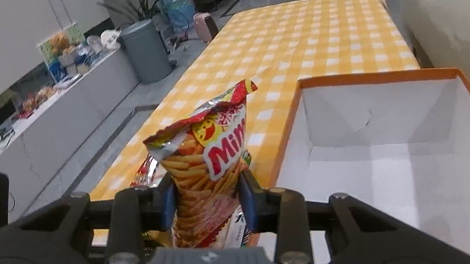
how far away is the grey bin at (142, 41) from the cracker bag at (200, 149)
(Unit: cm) A straight line from the cracker bag at (200, 149) to the grey bin at (142, 41) would be 185 cm long.
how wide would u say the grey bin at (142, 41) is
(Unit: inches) In reality, the grey bin at (142, 41) is 10 in wide.
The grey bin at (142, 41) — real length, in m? The physical length of the grey bin at (142, 41) comes to roughly 0.43 m.
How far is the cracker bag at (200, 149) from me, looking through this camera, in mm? The distance from the camera to the cracker bag at (200, 149) is 111 mm.
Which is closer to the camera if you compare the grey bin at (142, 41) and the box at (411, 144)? Comparing the grey bin at (142, 41) with the box at (411, 144), the nearer to the camera is the box.
